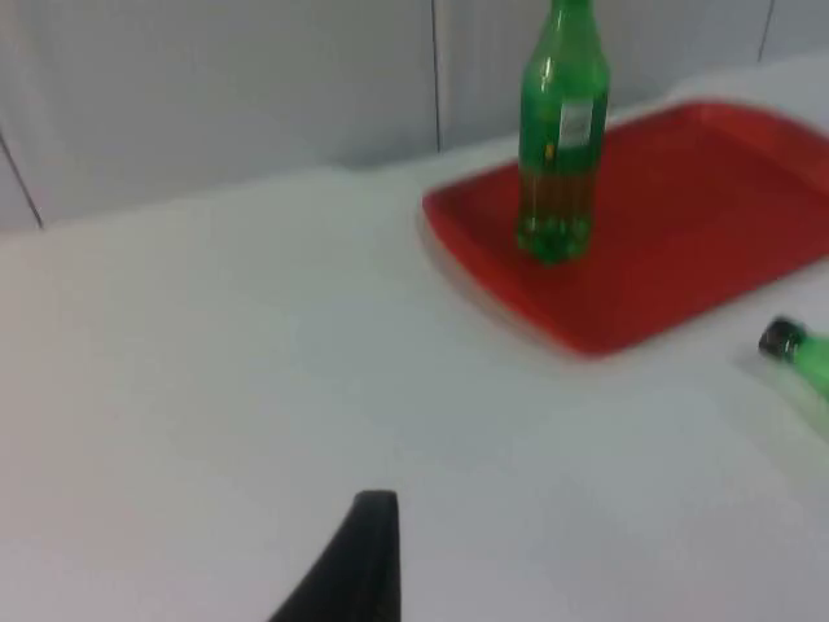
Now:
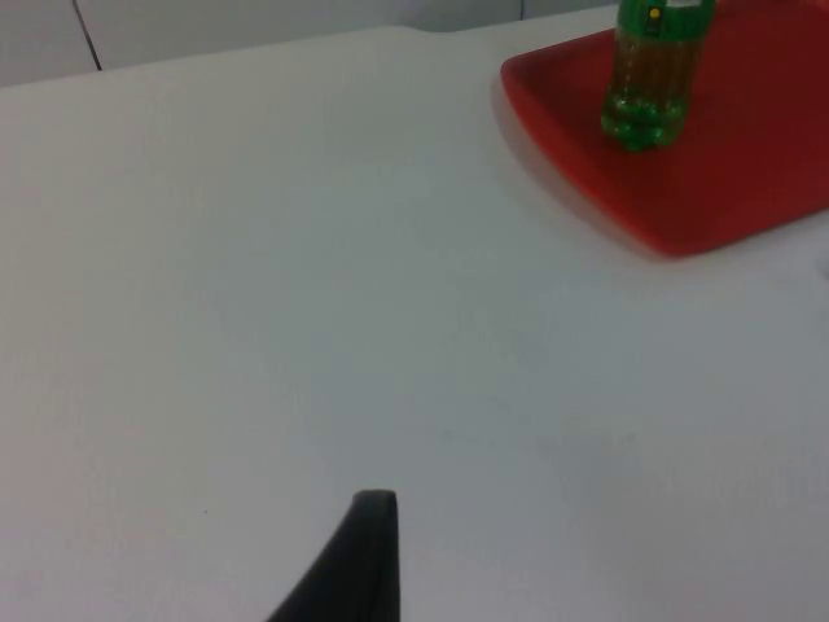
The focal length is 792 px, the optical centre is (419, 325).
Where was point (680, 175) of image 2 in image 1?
[592, 285]
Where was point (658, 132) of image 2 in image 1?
[569, 246]
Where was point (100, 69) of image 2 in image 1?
[41, 225]
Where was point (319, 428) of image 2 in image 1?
[268, 560]
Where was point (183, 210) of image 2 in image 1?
[126, 355]
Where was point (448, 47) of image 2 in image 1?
[373, 181]
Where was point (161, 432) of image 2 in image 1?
[111, 580]
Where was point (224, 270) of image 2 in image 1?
[169, 410]
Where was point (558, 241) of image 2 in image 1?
[487, 355]
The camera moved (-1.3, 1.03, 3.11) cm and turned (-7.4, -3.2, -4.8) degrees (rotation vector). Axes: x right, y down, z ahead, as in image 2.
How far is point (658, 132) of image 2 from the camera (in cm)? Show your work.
Same point in image 1: (569, 246)
Lens distortion: small
Without the rotation = (569, 246) rotated by (7.4, 3.2, 4.8) degrees = (630, 154)
Disparity in x = 630 − 658 = -28 px
Pixels from centre = 630 − 419 = 211 px
Depth = (focal length × move right − pixels from centre × move ahead) ÷ disparity = (792 × (-1.3) − 211 × 3.11) ÷ (-28) = (-1029.6 − 656.21) ÷ (-28) = -1685.81 ÷ (-28) = 60.2 cm
